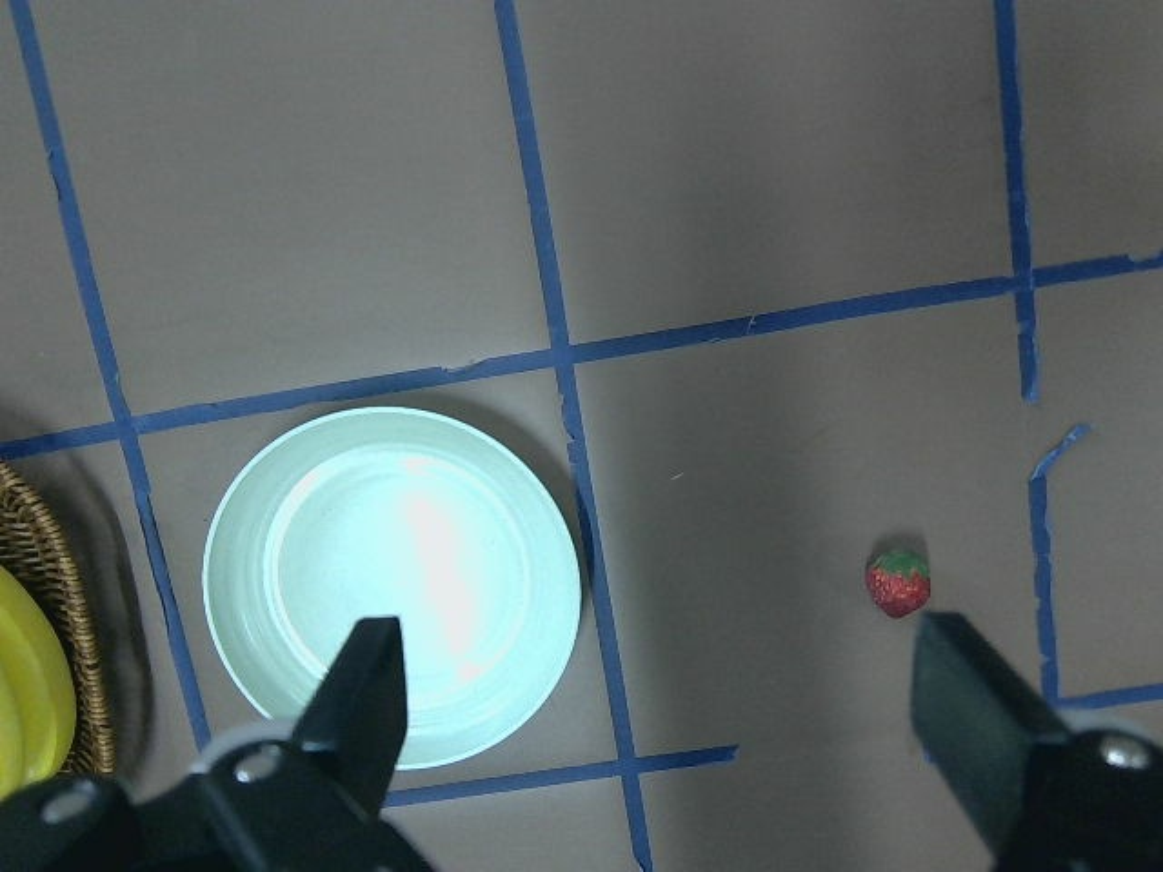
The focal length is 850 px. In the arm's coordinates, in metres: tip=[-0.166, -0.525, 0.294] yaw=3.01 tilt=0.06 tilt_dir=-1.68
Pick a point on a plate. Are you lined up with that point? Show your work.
Plate: pixel (369, 513)
Where the gripper would land: (631, 425)
Offset right in the image ~ -0.140 m
Offset up in the image ~ -0.046 m
Image right, in the arm's axes = (cos(yaw), sin(yaw)) = (cos(3.01), sin(3.01)) = (-0.991, 0.131)
Image up, in the arm's axes = (-sin(yaw), cos(yaw)) = (-0.131, -0.991)
Move = offset right * image right + offset up * image up = -0.140 * (-0.991, 0.131) + (-0.046) * (-0.131, -0.991) = (0.145, 0.027) m
Target = tip + move = (-0.166, -0.525) + (0.145, 0.027) = (-0.021, -0.498) m
Distance to move = sqrt(0.145**2 + 0.027**2) = 0.147 m
Lined up (within 0.02 m)? 0.147 >= 0.02, so no
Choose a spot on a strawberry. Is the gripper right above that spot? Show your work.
Strawberry: pixel (894, 576)
Where the gripper would land: (631, 425)
Offset right in the image ~ 0.134 m
Offset up in the image ~ -0.077 m
Image right, in the arm's axes = (cos(yaw), sin(yaw)) = (cos(3.01), sin(3.01)) = (-0.991, 0.131)
Image up, in the arm's axes = (-sin(yaw), cos(yaw)) = (-0.131, -0.991)
Move = offset right * image right + offset up * image up = 0.134 * (-0.991, 0.131) + (-0.077) * (-0.131, -0.991) = (-0.123, 0.094) m
Target = tip + move = (-0.166, -0.525) + (-0.123, 0.094) = (-0.289, -0.431) m
Distance to move = sqrt((-0.123)**2 + 0.094**2) = 0.155 m
Lined up (within 0.02 m)? 0.155 >= 0.02, so no
